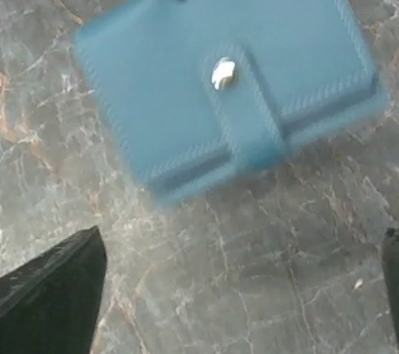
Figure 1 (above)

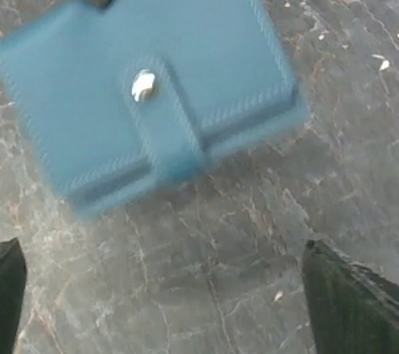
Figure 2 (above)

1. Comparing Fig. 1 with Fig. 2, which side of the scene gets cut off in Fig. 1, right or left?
Right.
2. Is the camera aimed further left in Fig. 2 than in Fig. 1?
No.
